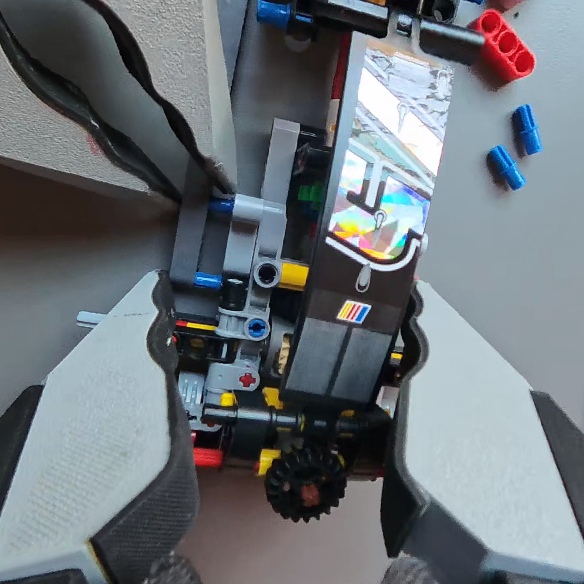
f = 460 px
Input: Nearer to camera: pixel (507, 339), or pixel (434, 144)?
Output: That's pixel (434, 144).
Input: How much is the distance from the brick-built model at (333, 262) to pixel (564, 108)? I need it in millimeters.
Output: Roughly 116mm in a straight line.
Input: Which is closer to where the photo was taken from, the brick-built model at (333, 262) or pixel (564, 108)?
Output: The nearer one is the brick-built model at (333, 262).
